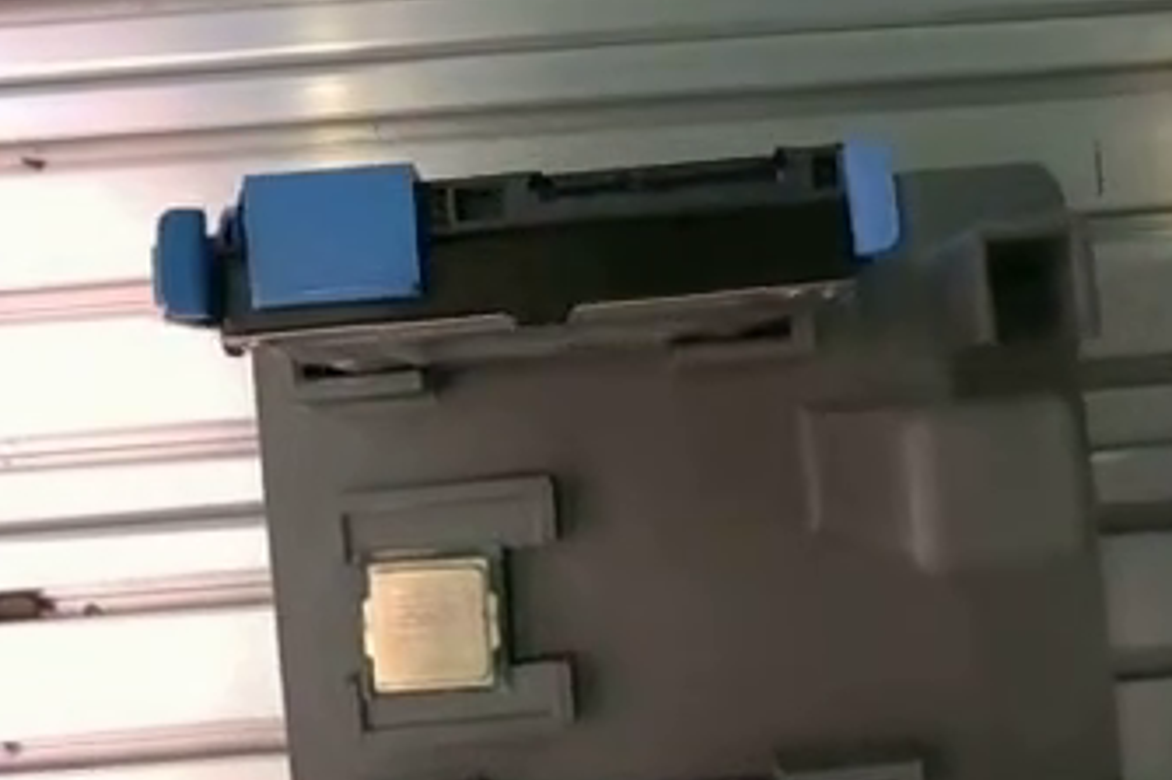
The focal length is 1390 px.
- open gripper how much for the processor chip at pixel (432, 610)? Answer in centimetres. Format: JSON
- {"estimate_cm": 3.3}
